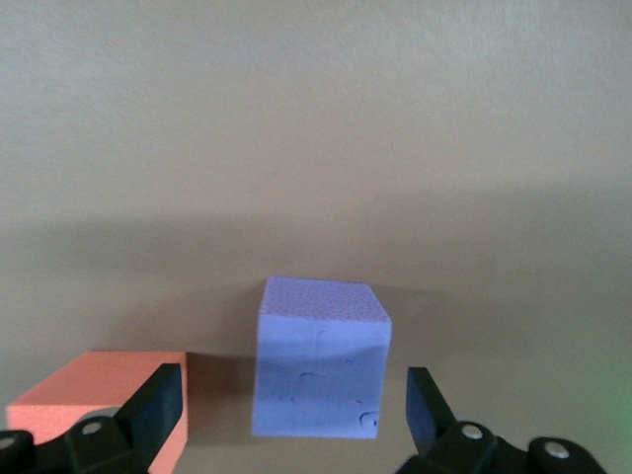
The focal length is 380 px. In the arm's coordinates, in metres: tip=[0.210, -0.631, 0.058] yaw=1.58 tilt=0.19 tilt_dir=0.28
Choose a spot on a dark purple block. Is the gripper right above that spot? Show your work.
Dark purple block: pixel (321, 358)
Spot straight below the gripper: (295, 376)
Error right in the image ≈ 0.012 m
Error up in the image ≈ 0.008 m
Image right, in the arm's axes = (cos(yaw), sin(yaw)) = (cos(1.58), sin(1.58)) = (-0.009, 1.000)
Image up, in the arm's axes = (-sin(yaw), cos(yaw)) = (-1.000, -0.009)
Move = error right × image right + error up × image up = 0.012 × (-0.009, 1.000) + 0.008 × (-1.000, -0.009) = (-0.008, 0.012) m
Goal = tip + move = (0.210, -0.631) + (-0.008, 0.012) = (0.202, -0.619) m
Length of the move = √((-0.008)² + 0.012²) = 0.014 m
Lined up (within 0.02 m)? 0.014 < 0.02, so yes
